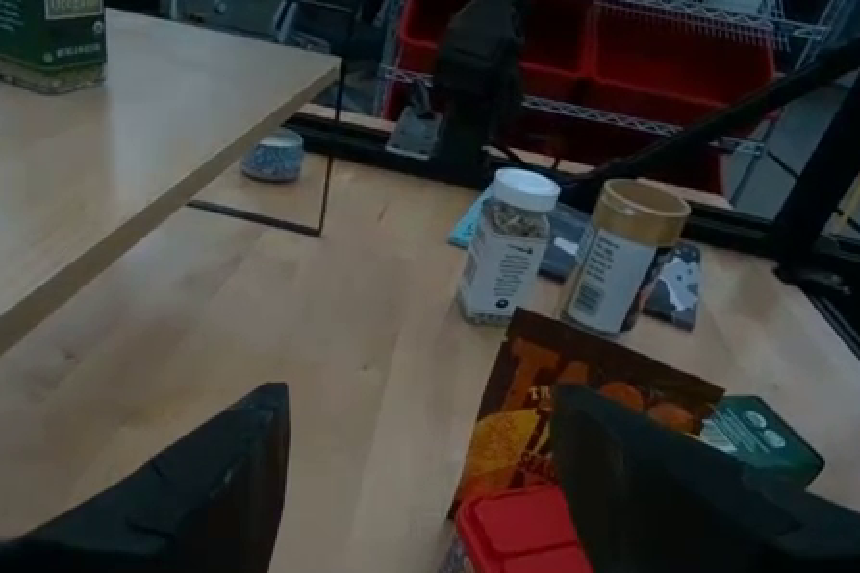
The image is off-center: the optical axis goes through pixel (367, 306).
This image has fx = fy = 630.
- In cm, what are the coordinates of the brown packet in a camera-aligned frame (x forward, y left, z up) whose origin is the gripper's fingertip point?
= (13.5, -6.2, 0.0)
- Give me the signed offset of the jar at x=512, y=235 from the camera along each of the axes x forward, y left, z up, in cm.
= (42.0, -9.8, 4.8)
